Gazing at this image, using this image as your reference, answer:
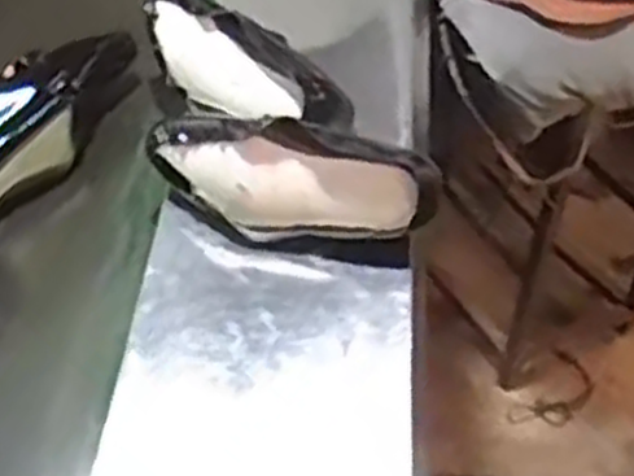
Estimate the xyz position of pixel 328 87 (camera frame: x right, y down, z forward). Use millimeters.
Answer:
(11, -143, 982)

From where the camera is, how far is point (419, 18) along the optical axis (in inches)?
47.31

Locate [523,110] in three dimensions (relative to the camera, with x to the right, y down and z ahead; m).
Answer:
(0.260, -0.160, 1.310)

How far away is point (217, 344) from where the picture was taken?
2.788 feet

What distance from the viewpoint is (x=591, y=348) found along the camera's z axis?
1.843 meters

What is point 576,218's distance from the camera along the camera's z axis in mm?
1935

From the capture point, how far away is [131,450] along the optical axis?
773mm

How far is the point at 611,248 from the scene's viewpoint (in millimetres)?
1872

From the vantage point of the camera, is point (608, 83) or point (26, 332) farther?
point (608, 83)

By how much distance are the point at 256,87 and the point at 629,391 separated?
1.091m

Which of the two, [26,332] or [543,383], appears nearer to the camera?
[26,332]

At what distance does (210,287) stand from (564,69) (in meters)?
0.578

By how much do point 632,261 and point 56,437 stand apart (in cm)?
129.8

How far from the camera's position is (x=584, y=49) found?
1218 millimetres

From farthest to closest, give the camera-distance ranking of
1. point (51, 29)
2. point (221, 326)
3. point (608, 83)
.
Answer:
1. point (51, 29)
2. point (608, 83)
3. point (221, 326)

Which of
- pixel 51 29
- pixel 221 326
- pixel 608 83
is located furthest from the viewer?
pixel 51 29

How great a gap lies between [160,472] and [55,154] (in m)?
0.418

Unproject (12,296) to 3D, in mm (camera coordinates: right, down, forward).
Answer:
(-273, 52, 909)

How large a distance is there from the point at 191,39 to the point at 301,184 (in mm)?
232

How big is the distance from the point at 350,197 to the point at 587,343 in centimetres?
108.2

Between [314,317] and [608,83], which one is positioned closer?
[314,317]

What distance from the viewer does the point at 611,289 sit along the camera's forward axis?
1.861m

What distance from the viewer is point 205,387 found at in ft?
2.686
